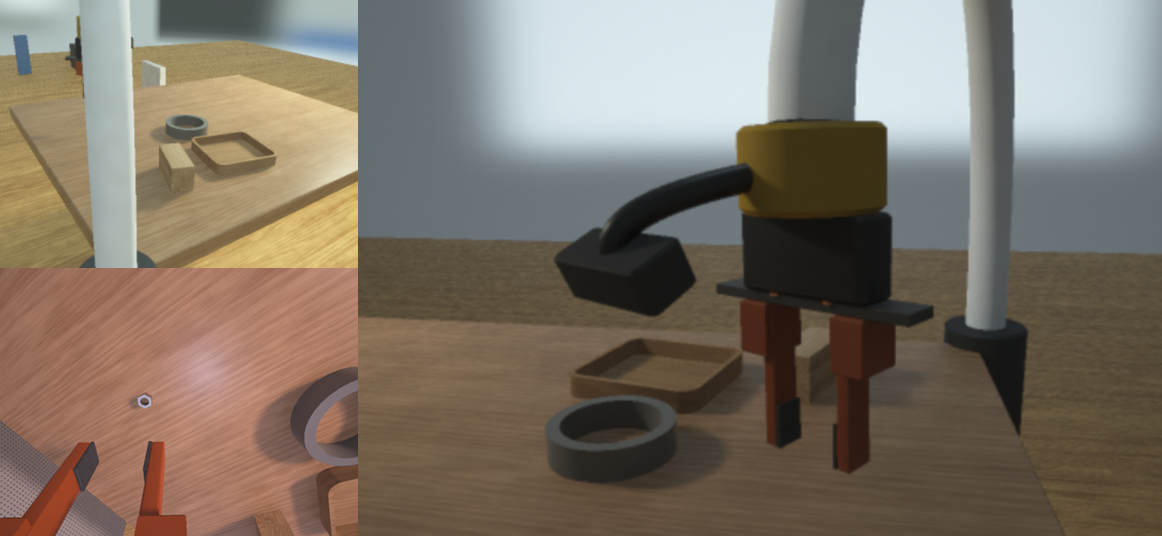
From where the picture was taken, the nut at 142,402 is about 0.178 metres away.
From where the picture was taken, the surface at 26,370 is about 0.169 metres away.
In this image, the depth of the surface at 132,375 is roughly 0.169 metres.
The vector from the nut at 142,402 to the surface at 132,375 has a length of 0.028 metres.
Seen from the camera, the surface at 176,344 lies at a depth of 0.157 metres.
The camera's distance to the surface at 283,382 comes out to 0.169 metres.
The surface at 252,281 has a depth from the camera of 0.136 metres.
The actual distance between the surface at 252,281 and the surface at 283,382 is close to 0.091 metres.
